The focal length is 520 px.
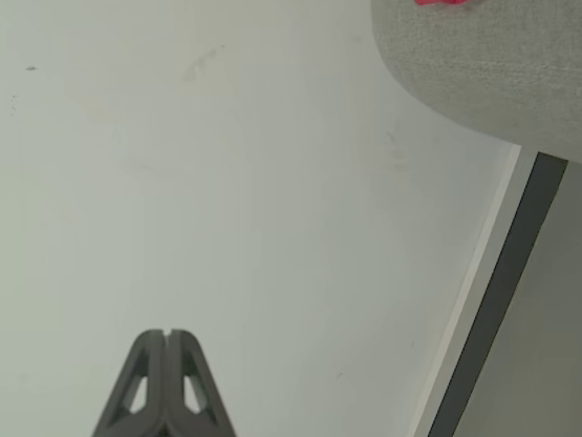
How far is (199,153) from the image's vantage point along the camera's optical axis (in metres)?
0.56

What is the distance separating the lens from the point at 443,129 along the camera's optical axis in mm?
643

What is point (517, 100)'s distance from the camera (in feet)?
1.00

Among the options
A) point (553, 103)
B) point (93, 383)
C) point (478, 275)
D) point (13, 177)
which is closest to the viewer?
point (553, 103)

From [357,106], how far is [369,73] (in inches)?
1.35

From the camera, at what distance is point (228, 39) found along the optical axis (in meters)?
0.54

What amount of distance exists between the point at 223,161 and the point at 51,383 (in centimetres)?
35.0

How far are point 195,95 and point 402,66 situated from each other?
0.23m

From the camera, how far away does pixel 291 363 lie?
2.218 feet

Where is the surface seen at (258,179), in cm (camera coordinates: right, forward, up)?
(-4.1, 59.1, 4.4)

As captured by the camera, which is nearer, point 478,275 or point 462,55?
point 462,55

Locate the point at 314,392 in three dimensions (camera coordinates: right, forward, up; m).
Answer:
(0.030, 0.701, -0.236)

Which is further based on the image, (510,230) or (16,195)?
(510,230)

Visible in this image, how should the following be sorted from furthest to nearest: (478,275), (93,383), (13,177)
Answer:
(478,275), (93,383), (13,177)

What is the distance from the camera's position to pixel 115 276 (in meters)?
0.57

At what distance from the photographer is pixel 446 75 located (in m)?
0.35

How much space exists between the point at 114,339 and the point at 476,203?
0.47 meters

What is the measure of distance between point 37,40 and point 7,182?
14.3 centimetres

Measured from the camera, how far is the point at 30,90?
0.49m

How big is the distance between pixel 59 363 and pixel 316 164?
1.281 feet

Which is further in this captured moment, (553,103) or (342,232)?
(342,232)

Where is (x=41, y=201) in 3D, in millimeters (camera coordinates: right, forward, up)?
(-271, 522, 24)

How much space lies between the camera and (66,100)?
506 mm
